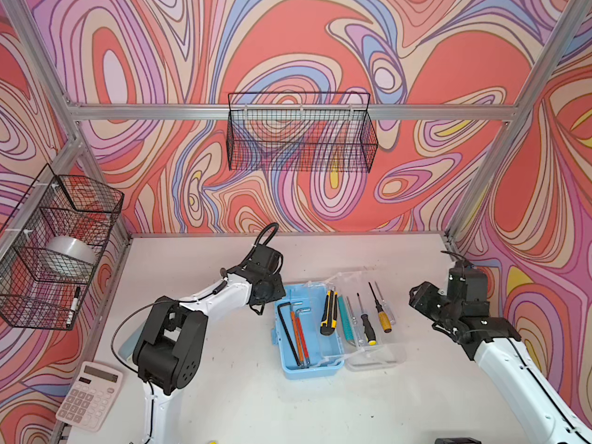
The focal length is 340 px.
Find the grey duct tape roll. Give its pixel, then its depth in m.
(72, 246), 0.755 m
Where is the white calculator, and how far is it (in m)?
(91, 389), 0.858 m
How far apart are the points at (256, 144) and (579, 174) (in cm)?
79.2
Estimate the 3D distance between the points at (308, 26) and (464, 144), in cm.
56.9
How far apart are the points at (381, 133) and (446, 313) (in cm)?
58.8
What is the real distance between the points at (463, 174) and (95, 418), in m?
1.267
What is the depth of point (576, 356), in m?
0.756
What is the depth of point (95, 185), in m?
0.848
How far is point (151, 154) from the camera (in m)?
1.040
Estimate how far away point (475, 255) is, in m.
1.163
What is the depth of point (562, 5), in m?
0.762
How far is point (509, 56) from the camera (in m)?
0.842
